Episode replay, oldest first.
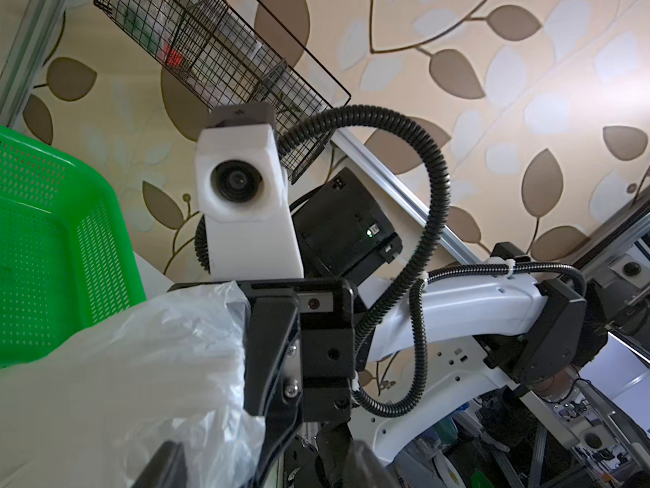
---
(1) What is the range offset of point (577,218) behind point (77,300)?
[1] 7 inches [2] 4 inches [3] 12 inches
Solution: 3
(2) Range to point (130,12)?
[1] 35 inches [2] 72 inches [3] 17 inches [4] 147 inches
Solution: 3
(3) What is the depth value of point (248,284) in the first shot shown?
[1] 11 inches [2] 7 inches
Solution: 2
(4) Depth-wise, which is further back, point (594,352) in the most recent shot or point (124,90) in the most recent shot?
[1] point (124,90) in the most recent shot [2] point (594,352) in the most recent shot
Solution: 1
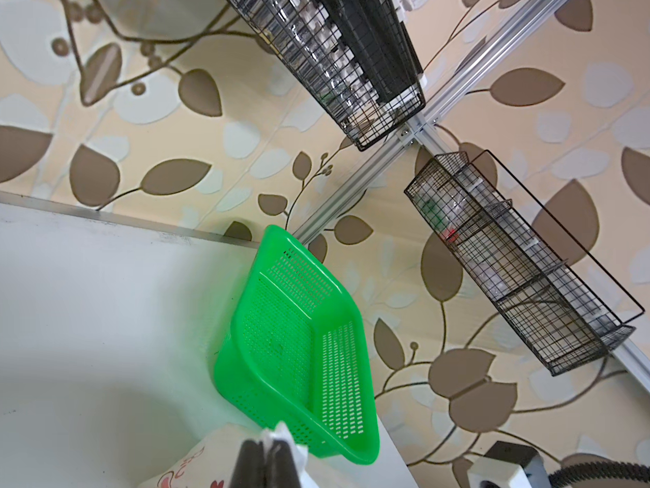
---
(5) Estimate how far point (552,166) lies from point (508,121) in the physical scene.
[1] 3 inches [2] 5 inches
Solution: 2
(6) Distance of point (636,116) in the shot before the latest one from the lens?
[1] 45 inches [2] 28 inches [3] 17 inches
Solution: 2
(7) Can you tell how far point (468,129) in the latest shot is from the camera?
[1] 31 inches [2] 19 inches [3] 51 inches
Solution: 1
